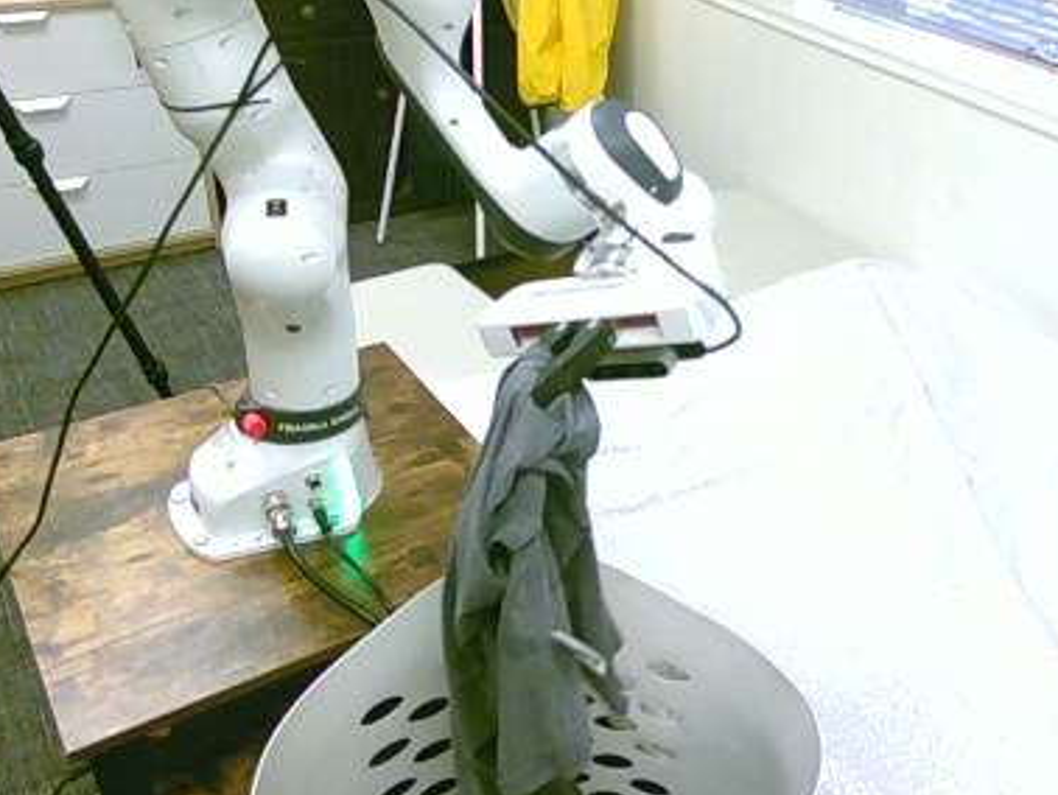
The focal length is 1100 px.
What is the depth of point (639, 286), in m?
0.875
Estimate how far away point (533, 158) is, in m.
0.986
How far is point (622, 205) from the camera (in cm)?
96.9
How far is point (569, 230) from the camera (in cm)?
100.5
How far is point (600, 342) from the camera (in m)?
0.849
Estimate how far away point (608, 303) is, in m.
0.867
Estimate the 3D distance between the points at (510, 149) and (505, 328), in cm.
20.7
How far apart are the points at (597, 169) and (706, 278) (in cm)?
17.0
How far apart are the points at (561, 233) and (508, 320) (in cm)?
13.6
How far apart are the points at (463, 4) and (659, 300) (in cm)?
30.1
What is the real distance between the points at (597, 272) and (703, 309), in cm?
12.3
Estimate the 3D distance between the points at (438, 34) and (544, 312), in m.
0.250
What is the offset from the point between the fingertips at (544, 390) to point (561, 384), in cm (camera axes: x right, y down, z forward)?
1.1, -0.4, 0.7
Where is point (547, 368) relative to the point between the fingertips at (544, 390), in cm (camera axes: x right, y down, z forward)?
0.1, -1.6, 0.6
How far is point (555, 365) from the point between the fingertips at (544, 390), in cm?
2.1
